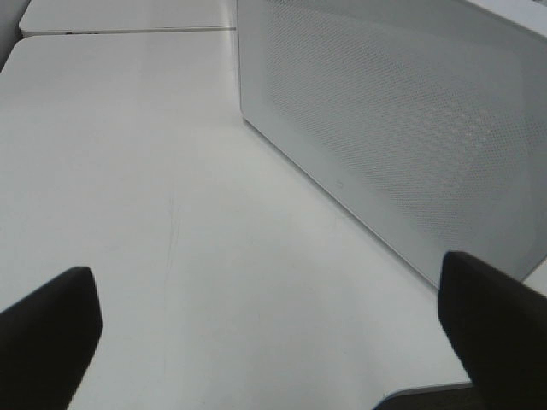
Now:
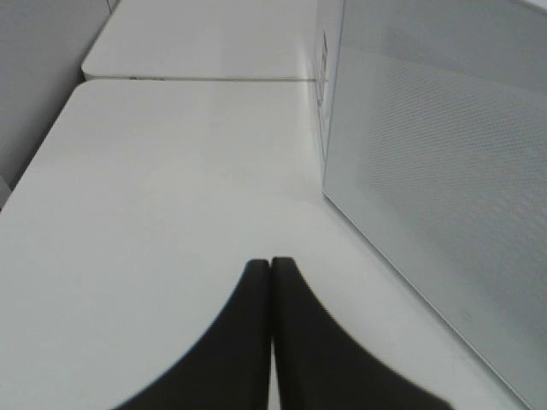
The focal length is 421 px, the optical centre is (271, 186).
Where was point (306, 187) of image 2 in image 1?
[229, 114]
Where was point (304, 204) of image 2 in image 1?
[228, 127]
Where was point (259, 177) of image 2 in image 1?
[189, 109]
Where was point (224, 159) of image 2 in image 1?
[158, 96]
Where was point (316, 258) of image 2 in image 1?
[237, 164]
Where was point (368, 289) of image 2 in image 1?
[277, 182]
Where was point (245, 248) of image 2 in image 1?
[180, 162]
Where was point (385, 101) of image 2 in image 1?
[269, 27]
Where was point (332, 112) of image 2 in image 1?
[237, 42]
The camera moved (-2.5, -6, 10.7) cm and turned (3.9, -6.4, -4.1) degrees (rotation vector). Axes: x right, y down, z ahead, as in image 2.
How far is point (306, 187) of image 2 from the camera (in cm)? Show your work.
Same point in image 1: (229, 114)
Lens distortion: small
With the camera's turn undone = (229, 114) rotated by (-3.9, 6.4, 4.1) degrees = (280, 142)
Shift in y = 142 - 187 = -45 px
Pixels from centre = 142 - 186 = -44 px
Depth = (focal length * move down - pixels from centre * move ahead) / shift = (421 * (-6) - (-44) * 10.7) / (-45) = (-2526 - (-470.8)) / (-45) = -2055.2 / (-45) = 45.7 cm
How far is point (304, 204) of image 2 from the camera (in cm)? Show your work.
Same point in image 1: (228, 127)
Lens distortion: small
With the camera's turn undone = (228, 127) rotated by (-3.9, 6.4, 4.1) degrees = (279, 155)
Shift in y = 155 - 204 = -49 px
Pixels from centre = 155 - 186 = -31 px
Depth = (focal length * move down - pixels from centre * move ahead) / shift = (421 * (-6) - (-31) * 10.7) / (-49) = (-2526 - (-331.7)) / (-49) = -2194.3 / (-49) = 44.8 cm
